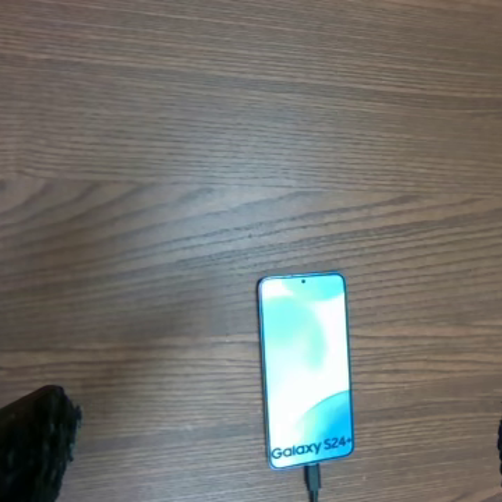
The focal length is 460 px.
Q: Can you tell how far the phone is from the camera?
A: roughly 0.375 metres
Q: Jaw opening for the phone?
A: roughly 0.074 metres
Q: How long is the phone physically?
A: roughly 0.156 metres
